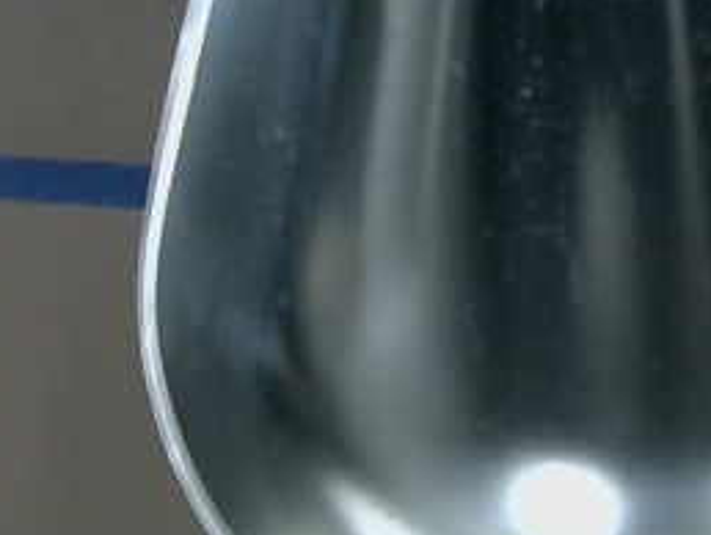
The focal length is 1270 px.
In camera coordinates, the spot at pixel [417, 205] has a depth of 6 inches.
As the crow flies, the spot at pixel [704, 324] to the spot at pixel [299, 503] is 2 inches.
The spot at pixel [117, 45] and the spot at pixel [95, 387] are 3 inches apart.
